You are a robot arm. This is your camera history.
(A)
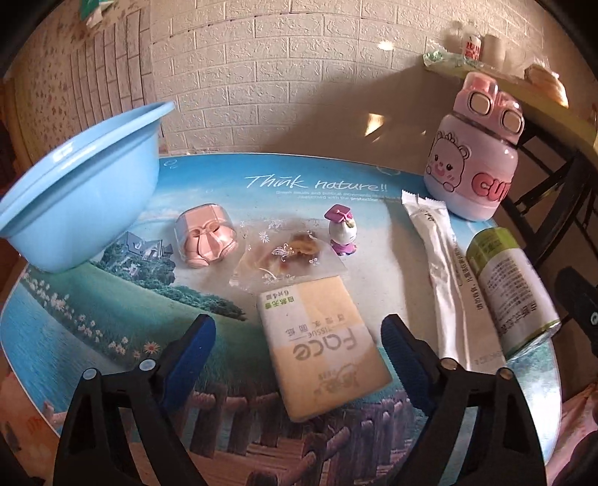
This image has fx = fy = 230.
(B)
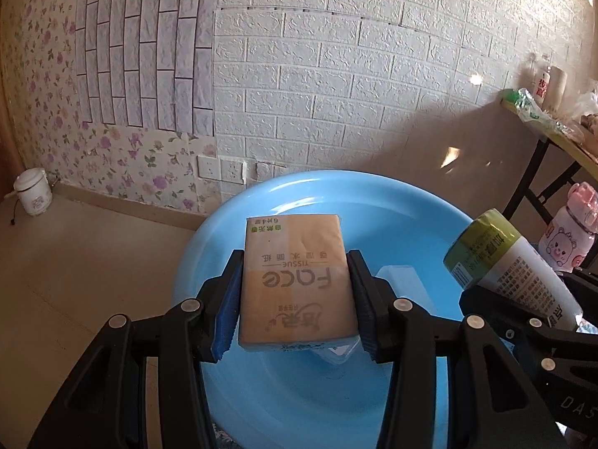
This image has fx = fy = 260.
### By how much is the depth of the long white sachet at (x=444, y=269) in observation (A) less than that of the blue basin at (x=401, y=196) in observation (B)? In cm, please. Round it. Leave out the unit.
11

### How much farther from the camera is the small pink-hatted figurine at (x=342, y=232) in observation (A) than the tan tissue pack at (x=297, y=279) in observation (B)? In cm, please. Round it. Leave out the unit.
4

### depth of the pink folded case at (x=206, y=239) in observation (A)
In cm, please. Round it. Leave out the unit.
14

